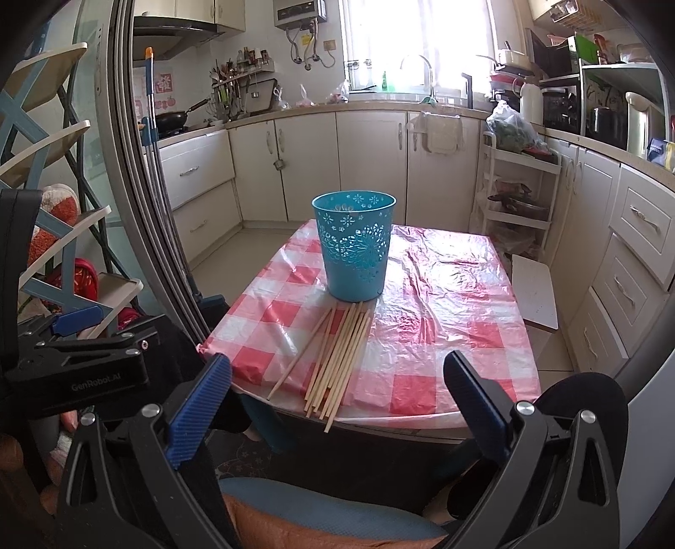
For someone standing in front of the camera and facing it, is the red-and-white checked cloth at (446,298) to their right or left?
Left
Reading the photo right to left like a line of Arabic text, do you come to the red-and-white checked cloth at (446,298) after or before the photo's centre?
Before
